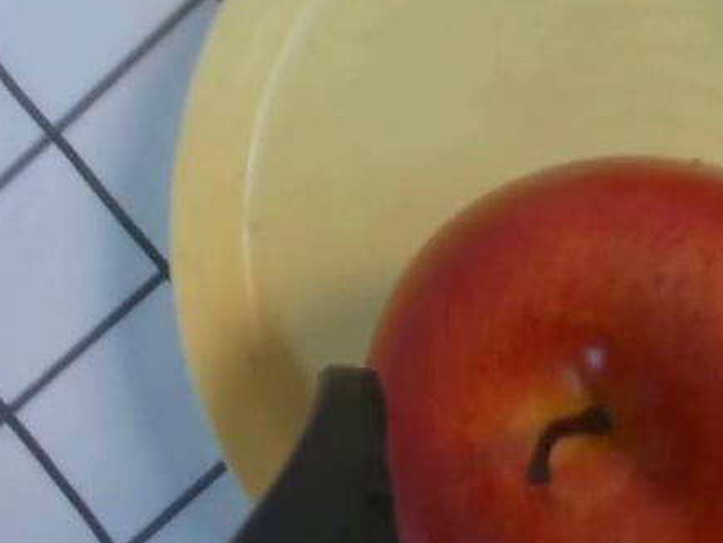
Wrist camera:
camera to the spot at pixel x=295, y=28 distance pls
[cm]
20.8 cm
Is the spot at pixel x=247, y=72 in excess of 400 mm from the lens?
no
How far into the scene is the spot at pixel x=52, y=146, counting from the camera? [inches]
9.0 in
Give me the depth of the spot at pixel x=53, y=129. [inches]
8.9 in
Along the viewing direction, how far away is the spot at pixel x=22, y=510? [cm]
22.8 cm
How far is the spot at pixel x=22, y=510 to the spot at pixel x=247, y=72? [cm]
11.3 cm
